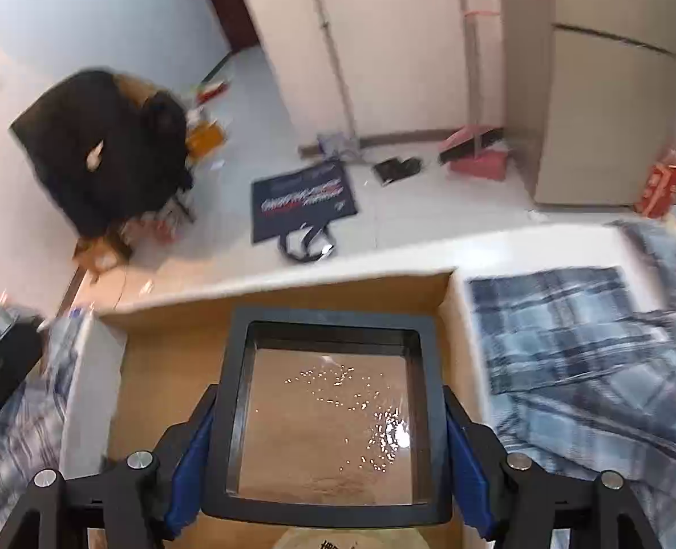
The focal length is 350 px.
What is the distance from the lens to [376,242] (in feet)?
4.030

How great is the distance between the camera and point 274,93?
2.258 m

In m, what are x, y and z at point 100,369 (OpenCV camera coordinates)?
(-0.167, 0.064, 0.199)

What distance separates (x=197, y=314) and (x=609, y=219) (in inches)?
57.51

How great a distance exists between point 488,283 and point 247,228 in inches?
51.87

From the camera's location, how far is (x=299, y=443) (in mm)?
92

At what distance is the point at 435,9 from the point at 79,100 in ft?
4.271

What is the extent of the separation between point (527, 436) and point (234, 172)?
1.800 m

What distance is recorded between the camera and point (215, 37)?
121.35 inches

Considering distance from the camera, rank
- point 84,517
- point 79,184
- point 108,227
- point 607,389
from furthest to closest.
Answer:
point 108,227 → point 79,184 → point 607,389 → point 84,517

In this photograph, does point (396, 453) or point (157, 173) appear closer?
point (396, 453)

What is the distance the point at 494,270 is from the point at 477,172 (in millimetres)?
1245

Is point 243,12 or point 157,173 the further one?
point 243,12

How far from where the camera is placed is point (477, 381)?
0.133 meters

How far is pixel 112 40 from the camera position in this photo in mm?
1673

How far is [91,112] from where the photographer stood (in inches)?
35.13

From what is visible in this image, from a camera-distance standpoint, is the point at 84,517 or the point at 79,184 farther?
the point at 79,184

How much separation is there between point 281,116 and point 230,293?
6.788 feet

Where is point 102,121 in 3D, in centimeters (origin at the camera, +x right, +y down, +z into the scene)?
(-80.1, -54.8, 92.7)

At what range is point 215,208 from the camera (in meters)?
1.569

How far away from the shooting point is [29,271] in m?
1.221

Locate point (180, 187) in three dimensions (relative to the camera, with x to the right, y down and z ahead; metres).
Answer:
(-0.642, -0.366, 1.312)

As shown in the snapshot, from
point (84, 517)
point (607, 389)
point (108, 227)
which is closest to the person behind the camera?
point (84, 517)
